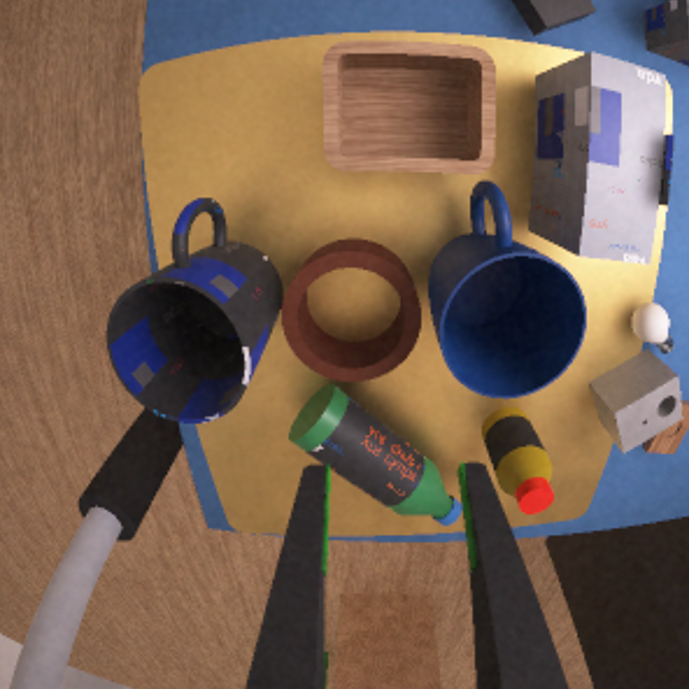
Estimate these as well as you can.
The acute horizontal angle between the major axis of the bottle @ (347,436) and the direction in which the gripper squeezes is 43 deg.
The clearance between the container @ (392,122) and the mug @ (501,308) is 0.005 meters.
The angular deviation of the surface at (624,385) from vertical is 0 deg.
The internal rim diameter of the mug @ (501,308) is 0.088 meters.
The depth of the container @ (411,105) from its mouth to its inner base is 0.044 meters.
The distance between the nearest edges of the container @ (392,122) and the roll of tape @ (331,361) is 0.053 meters.
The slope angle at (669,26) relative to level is 90 deg.
